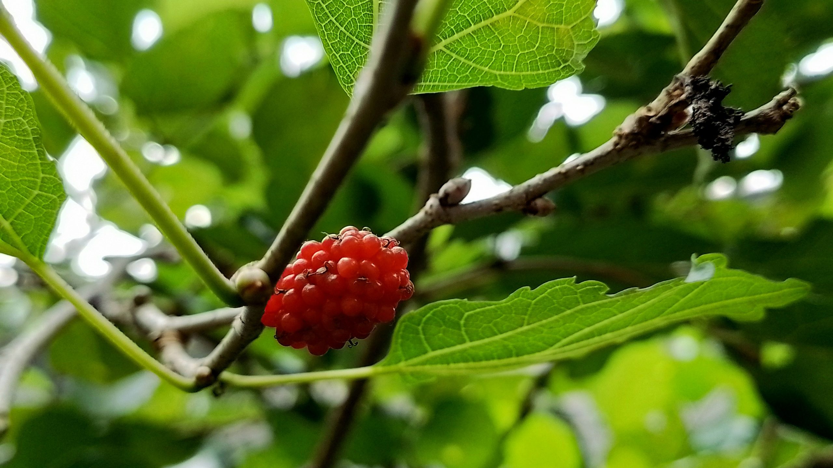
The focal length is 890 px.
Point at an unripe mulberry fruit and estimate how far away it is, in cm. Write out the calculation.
Position in the image: (338, 291)
Edge pixels: (275, 329), (403, 251)
Apparent size = sqrt((403 - 275)^2 + (329 - 251)^2) = 150 px
True size: about 1.7 cm
Distance = focal length * true size / apparent size = 890 * 1.7 / 150 = 10.1 cm
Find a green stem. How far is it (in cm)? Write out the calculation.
Position in the image: (106, 326)
Edge pixels: (22, 257), (194, 390)
Apparent size = sqrt((194 - 22)^2 + (390 - 257)^2) = 217 px
True size: about 2.6 cm
Distance = focal length * true size / apparent size = 890 * 2.6 / 217 = 10.7 cm
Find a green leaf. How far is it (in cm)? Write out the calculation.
Position in the image: (573, 317)
Edge pixels: (380, 364), (806, 284)
Apparent size = sqrt((806 - 380)^2 + (364 - 284)^2) = 433 px
True size: about 5.1 cm
Distance = focal length * true size / apparent size = 890 * 5.1 / 433 = 10.5 cm
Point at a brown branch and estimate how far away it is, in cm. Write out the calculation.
Position in the image: (586, 166)
Edge pixels: (390, 232), (796, 102)
Apparent size = sqrt((796 - 390)^2 + (232 - 102)^2) = 426 px
True size: about 4.4 cm
Distance = focal length * true size / apparent size = 890 * 4.4 / 426 = 9.2 cm
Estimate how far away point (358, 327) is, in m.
0.099
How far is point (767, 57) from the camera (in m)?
0.135
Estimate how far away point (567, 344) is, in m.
0.109
